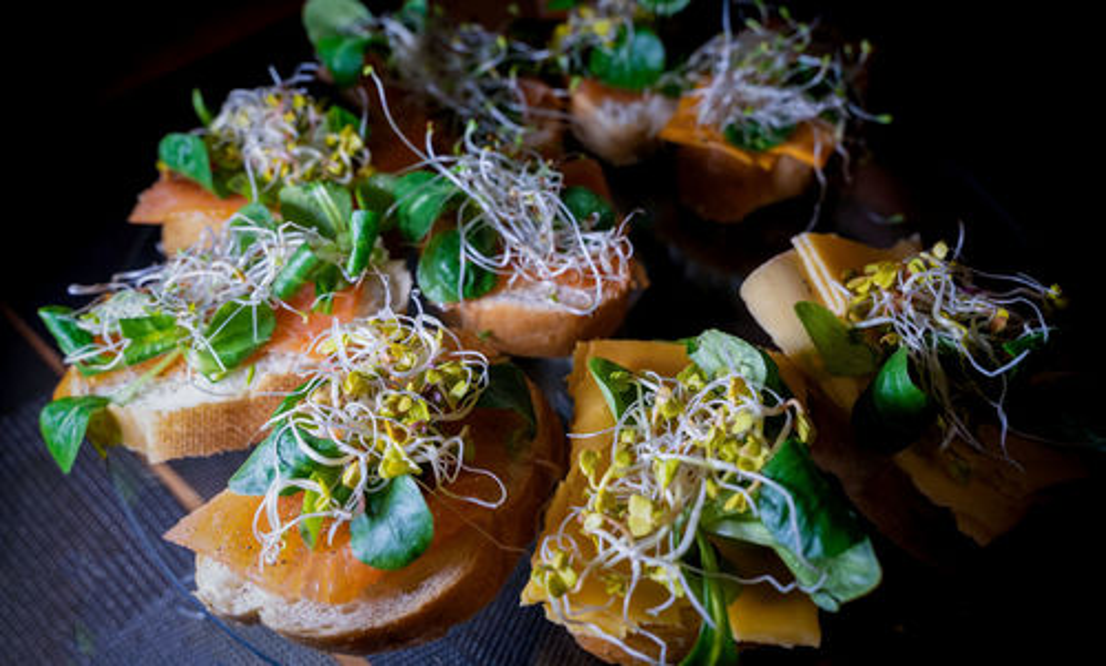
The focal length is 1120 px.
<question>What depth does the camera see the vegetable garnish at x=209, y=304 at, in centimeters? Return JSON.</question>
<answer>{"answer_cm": 25.5}</answer>
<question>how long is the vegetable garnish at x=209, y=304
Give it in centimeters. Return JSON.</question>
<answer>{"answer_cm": 8.5}</answer>
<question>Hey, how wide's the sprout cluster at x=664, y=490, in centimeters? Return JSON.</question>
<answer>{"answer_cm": 4.9}</answer>
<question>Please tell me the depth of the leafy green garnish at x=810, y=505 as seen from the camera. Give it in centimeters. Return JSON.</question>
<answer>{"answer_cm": 19.8}</answer>
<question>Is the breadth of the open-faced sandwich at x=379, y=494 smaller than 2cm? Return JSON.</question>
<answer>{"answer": false}</answer>
